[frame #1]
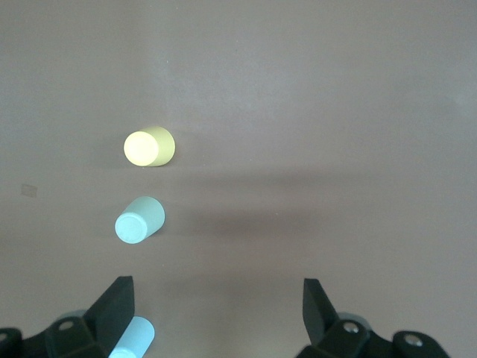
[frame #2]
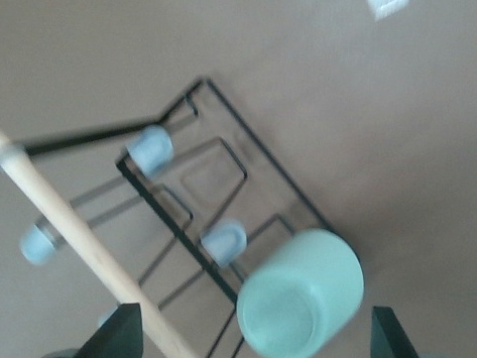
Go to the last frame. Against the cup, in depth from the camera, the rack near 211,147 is farther.
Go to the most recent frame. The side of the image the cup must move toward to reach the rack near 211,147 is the left.
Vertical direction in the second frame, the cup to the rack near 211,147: up.
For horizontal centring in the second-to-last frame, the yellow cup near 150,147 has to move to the right.
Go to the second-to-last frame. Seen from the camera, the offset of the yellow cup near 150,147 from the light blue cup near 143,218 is 1.6cm right, 11.6cm up and 1.4cm back.
